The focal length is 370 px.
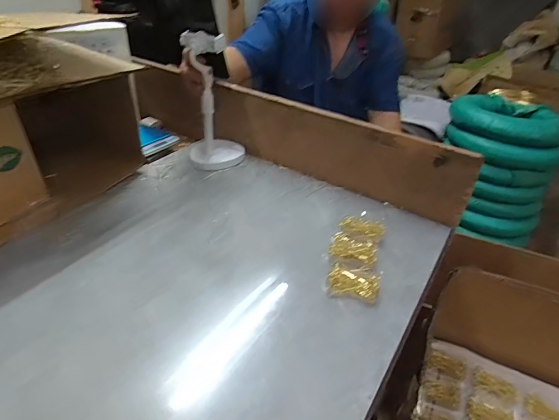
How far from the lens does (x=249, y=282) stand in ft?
1.80

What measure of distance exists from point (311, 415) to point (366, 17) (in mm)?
1199

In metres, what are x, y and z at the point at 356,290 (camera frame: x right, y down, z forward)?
(0.108, 0.113, 0.524)

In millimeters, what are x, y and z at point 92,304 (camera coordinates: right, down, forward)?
(-251, 127, 501)

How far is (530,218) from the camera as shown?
171.4cm

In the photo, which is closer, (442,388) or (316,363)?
(316,363)

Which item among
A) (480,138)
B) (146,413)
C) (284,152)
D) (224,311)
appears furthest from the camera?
(480,138)

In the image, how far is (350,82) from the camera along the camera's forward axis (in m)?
1.28

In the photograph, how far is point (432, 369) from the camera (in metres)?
0.74

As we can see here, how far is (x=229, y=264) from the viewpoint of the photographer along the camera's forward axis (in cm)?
58.0

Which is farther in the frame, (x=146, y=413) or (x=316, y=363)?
(x=316, y=363)

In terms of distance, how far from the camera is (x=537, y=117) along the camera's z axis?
1.60 m

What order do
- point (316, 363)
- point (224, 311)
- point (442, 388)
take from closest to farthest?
1. point (316, 363)
2. point (224, 311)
3. point (442, 388)

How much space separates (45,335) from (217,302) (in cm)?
21.2

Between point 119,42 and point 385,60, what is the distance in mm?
835

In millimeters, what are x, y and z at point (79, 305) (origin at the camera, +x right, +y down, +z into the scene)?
(-267, 128, 498)

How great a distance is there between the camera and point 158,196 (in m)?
0.71

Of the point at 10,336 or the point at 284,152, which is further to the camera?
the point at 284,152

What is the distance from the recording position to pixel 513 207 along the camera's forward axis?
63.29 inches

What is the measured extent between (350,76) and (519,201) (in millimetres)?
926

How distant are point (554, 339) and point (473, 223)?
3.509 ft

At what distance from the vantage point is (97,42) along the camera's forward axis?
0.87 m

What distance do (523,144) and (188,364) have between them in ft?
5.64
